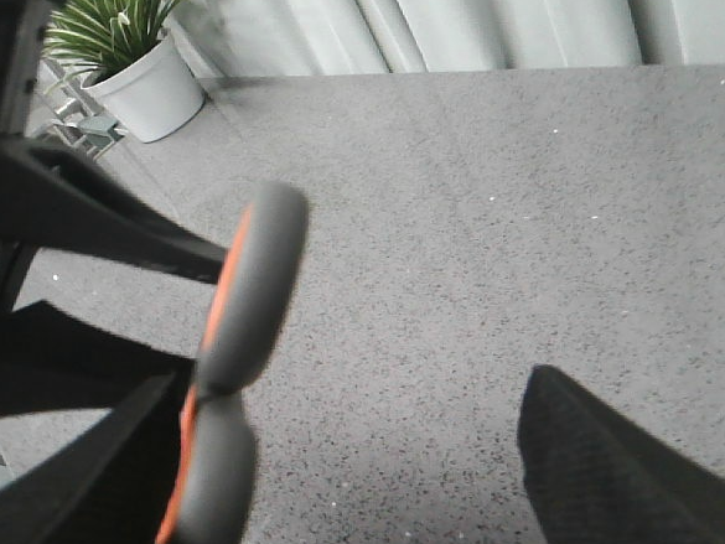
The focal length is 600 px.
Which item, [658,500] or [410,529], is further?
[410,529]

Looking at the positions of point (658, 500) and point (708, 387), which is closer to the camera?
point (658, 500)

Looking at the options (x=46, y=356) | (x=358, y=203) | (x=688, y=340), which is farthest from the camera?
(x=358, y=203)

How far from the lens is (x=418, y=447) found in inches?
15.03

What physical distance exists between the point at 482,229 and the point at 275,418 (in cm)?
22.3

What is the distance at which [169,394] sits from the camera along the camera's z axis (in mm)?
105

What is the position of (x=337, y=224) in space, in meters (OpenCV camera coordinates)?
(-0.025, -0.047, 0.608)

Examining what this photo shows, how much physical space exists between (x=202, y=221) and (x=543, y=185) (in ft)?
1.409

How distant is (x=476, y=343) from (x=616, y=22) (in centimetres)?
35.3

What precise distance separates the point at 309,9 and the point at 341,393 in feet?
2.073

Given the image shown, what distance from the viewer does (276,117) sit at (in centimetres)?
90.0

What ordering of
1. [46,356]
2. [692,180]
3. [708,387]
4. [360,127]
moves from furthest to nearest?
[360,127] → [692,180] → [708,387] → [46,356]

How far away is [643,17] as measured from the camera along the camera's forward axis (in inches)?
21.93

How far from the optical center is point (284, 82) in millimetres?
1001

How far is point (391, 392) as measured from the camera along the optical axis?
0.423m

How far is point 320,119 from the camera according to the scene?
32.20 inches

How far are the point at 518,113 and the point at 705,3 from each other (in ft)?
0.580

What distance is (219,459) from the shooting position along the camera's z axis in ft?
0.331

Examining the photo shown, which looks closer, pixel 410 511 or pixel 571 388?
pixel 571 388

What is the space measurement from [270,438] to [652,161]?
356 millimetres

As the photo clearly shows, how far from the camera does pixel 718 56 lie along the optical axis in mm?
523

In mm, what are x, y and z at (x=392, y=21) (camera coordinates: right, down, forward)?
(38, -318, 763)

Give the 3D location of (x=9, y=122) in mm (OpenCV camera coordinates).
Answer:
(-96, -41, 164)
